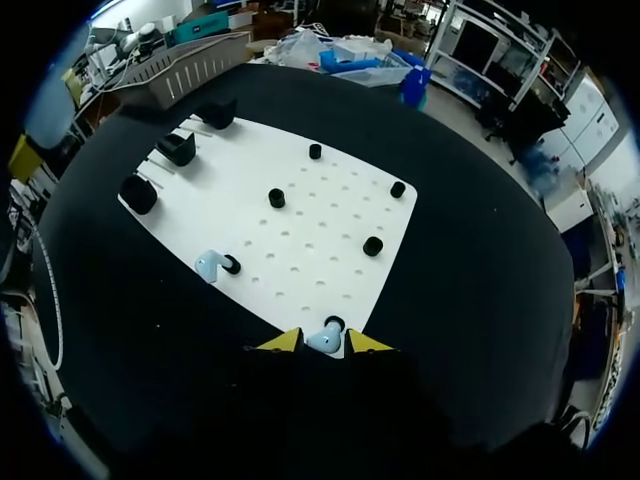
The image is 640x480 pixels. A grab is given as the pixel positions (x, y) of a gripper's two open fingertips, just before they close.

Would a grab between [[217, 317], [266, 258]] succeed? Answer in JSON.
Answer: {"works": false, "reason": "slips"}

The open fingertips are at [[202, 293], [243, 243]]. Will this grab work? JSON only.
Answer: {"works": true}

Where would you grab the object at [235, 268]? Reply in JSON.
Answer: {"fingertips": [[192, 254], [260, 291]]}

